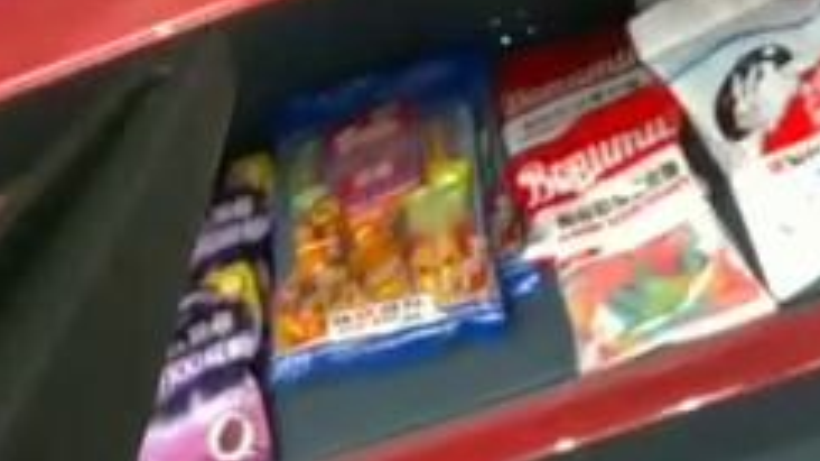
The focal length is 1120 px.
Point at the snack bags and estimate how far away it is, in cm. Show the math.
Location: (616, 169)
Endpoints: (529, 232), (690, 165)
Size in the image = √((690 - 529)² + (232 - 165)²) = 174 px
Real size ≈ 11.5 cm
Distance = focal length × real size / size in the image = 1120 × 11.5 / 174 = 74.0 cm
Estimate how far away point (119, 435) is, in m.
0.096
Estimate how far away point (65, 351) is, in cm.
8.5
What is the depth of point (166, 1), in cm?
39.1
